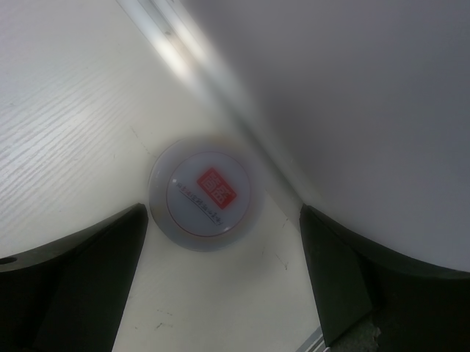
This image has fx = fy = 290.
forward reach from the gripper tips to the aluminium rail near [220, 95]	13.3 centimeters
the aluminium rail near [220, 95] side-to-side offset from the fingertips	0.7 centimeters to the left
